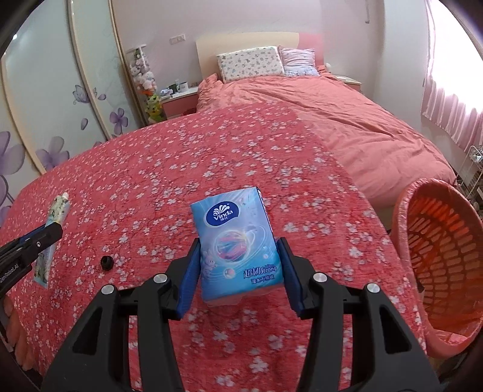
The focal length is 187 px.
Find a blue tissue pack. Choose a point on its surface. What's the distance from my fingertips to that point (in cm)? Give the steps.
Where the fingertips would meet: at (243, 247), depth: about 12.9 cm
Blue tissue pack: at (238, 241), depth: about 10.6 cm
Ahead = object depth - fingertip depth = 10.6 - 12.9 = -2.3 cm
Right of the fingertips: about -0.3 cm
Down from the fingertips: about -1.0 cm
Total distance = sqrt(ahead^2 + right^2 + down^2) = sqrt((-2.3)^2 + (-0.3)^2 + (-1.0)^2) = 2.5 cm
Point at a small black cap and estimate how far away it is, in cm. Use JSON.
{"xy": [106, 263], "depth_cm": 14.4}
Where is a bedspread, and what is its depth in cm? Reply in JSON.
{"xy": [150, 169], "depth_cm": 25.4}
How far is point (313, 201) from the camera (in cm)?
17.9
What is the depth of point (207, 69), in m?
1.658
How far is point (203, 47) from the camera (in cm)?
148.8
